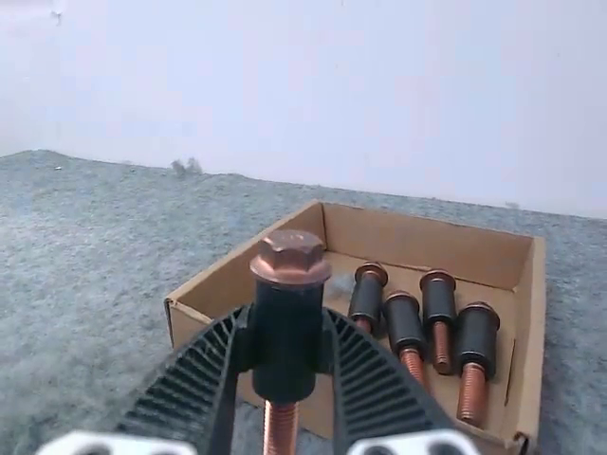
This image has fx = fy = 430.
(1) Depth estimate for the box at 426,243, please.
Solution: Looks like 28.5 cm.
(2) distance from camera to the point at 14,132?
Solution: 66.8 cm.
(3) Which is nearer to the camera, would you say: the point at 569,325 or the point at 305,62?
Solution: The nearer one is the point at 569,325.
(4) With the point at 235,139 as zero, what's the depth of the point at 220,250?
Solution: My estimate is -15.3 cm.
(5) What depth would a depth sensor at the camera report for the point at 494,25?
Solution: Close to 35.1 cm.
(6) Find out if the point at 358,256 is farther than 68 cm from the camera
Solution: no
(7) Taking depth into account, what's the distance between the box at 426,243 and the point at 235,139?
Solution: About 29.1 cm.
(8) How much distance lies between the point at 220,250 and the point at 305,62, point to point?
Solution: Roughly 21.3 cm in a straight line.
